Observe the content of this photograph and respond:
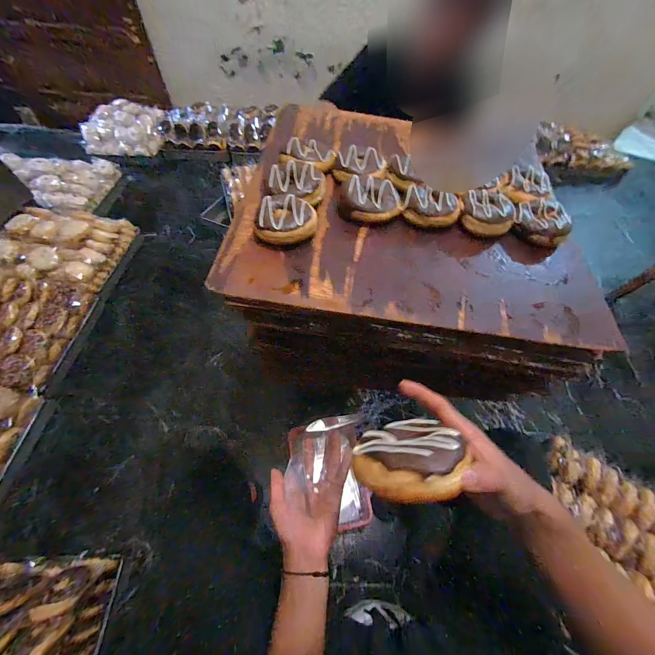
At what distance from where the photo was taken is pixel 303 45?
5.455 ft

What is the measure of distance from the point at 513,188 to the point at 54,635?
4.048 ft

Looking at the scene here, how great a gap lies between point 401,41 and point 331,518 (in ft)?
4.492

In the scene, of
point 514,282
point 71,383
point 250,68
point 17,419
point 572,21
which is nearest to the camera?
point 514,282

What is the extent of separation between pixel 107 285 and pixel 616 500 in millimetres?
1725

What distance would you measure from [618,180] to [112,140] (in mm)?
3064

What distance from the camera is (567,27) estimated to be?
148.0 centimetres

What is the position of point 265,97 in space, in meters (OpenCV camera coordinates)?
(-0.400, -1.482, 1.907)

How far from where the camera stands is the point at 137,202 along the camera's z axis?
1895 mm

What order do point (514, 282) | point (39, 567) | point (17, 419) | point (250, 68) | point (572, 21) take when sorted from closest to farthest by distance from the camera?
point (514, 282) < point (39, 567) < point (17, 419) < point (572, 21) < point (250, 68)

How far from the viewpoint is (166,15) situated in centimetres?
166.2

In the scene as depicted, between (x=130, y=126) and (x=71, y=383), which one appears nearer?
(x=71, y=383)

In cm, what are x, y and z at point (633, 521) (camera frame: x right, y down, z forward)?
(67.7, 42.8, 65.4)

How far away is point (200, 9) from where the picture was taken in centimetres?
163.4

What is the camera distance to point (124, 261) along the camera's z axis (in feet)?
4.157

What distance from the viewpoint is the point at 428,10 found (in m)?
0.909

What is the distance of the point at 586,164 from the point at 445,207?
2016mm

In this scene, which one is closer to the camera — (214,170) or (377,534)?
(377,534)

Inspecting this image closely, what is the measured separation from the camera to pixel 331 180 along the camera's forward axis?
54.6 centimetres

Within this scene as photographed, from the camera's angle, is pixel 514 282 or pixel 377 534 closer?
pixel 514 282

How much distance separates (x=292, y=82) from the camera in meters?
1.816

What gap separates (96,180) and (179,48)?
98.4cm

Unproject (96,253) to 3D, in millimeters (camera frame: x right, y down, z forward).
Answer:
(-926, -295, 1187)
